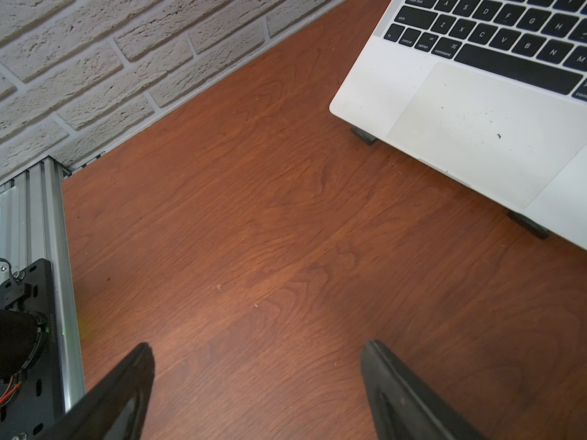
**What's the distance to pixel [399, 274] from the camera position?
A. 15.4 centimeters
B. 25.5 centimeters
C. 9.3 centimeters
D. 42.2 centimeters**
B

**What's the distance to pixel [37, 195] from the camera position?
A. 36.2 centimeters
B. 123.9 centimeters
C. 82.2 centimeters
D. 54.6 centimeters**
A

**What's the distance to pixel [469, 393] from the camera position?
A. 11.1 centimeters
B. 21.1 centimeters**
B

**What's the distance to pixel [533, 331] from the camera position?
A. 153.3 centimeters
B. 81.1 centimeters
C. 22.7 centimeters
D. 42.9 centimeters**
C

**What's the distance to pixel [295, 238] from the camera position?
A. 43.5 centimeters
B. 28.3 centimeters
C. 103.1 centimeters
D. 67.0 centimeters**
B

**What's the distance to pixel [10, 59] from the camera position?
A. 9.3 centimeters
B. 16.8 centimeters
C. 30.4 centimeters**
C

